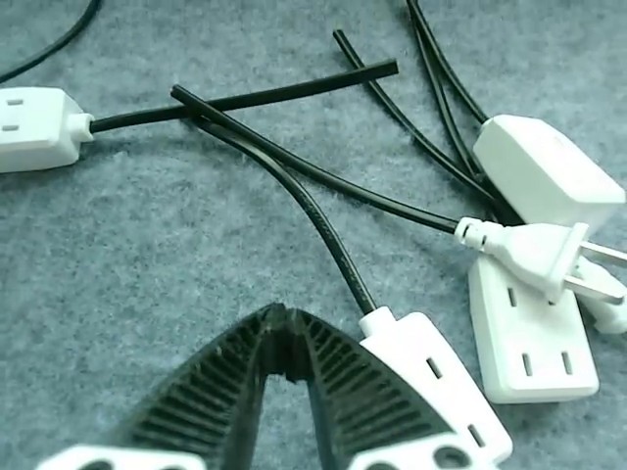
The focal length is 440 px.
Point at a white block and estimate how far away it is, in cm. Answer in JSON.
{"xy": [546, 172], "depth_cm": 15.1}
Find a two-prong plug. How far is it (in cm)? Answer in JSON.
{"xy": [544, 256], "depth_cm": 13.8}
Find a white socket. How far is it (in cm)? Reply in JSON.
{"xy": [431, 377], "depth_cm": 13.9}
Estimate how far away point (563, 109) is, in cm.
19.5
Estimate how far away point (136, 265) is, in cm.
17.4
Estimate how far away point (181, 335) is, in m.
0.163
